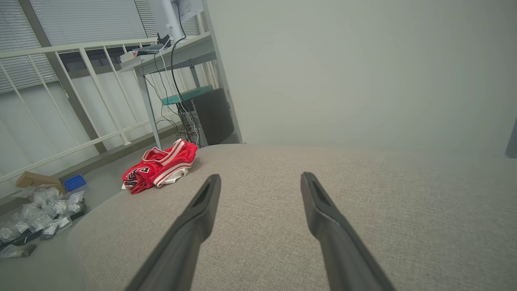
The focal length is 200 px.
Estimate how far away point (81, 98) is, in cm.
192.4
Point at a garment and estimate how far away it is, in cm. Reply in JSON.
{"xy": [164, 165], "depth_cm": 49.7}
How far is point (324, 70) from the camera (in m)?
0.675
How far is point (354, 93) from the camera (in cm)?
65.8
